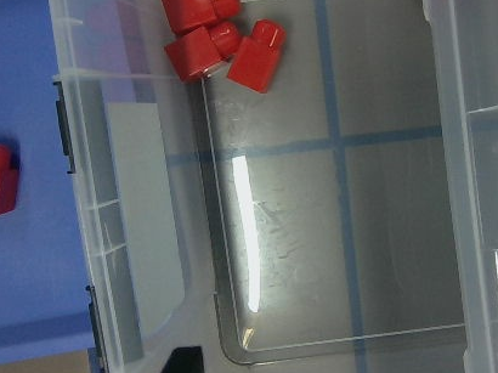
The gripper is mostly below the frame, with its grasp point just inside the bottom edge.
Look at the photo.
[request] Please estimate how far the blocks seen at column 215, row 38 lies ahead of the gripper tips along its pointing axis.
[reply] 0.305 m
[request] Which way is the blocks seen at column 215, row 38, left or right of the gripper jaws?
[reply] left
